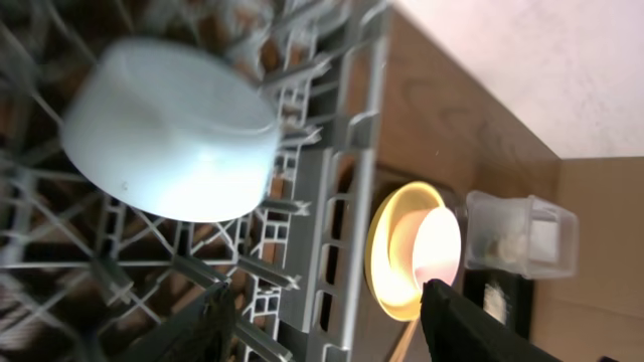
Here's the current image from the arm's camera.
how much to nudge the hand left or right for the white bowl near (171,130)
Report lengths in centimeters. 7.1 cm left
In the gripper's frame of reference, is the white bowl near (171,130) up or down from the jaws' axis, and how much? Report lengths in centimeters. 2.7 cm up
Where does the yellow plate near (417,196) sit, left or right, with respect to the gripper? right
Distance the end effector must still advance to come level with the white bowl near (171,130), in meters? 0.078 m
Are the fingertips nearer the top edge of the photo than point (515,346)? yes
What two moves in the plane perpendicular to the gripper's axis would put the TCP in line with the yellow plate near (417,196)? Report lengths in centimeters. 12.9 cm right, 14.7 cm down
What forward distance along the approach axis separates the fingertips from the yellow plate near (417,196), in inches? 13.1 in
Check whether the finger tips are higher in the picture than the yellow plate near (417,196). no
